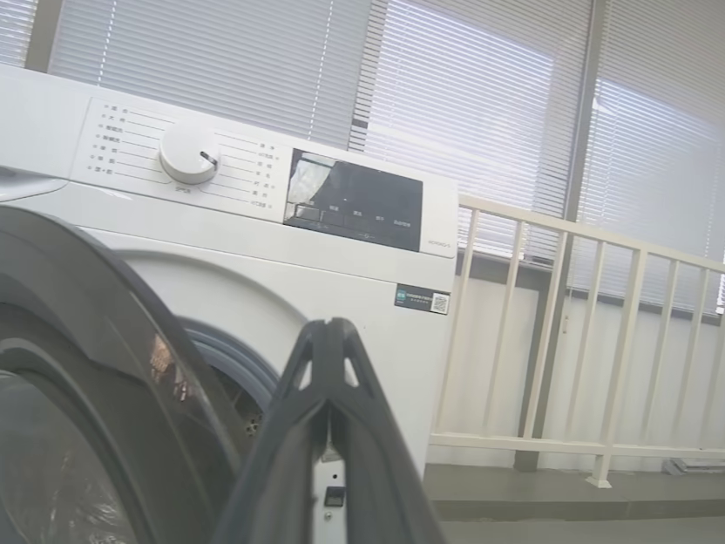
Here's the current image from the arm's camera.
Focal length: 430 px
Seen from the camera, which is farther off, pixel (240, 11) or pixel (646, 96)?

pixel (646, 96)

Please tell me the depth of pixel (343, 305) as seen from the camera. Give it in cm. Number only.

42.3

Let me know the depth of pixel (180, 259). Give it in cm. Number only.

37.0

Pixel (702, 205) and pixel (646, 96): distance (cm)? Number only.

46.1

